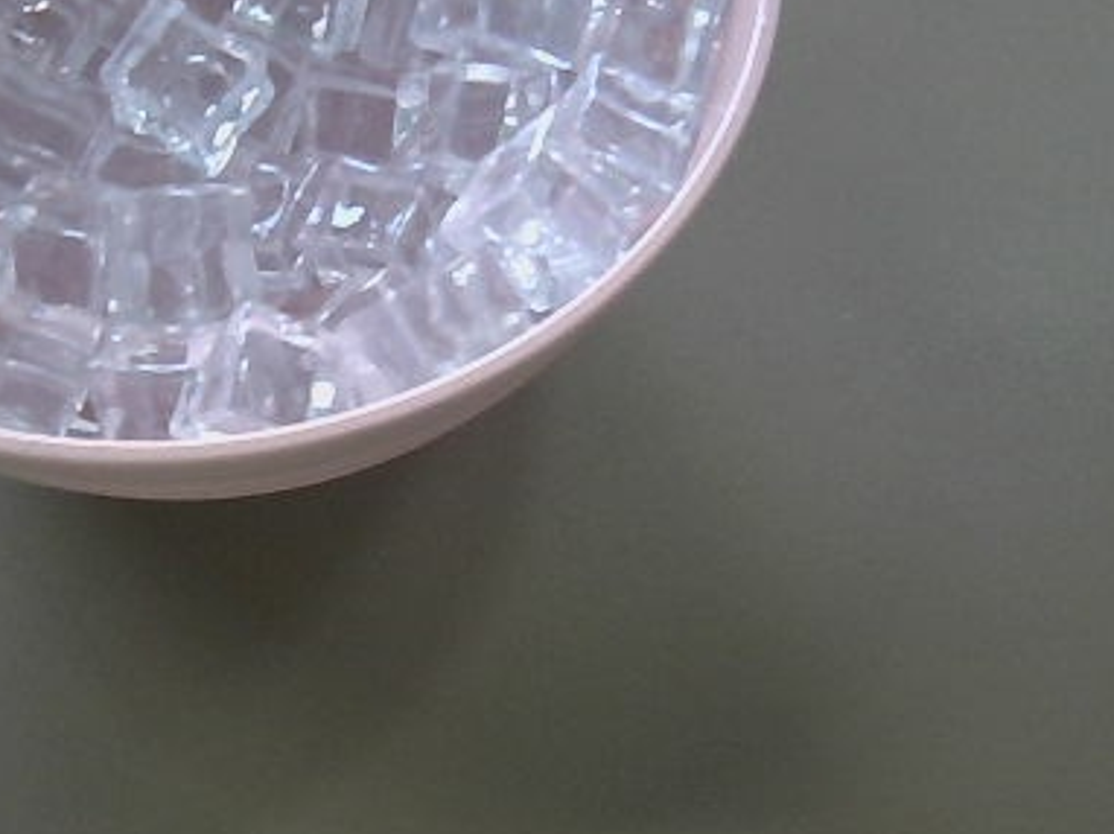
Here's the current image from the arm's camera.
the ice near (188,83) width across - 29 mm.
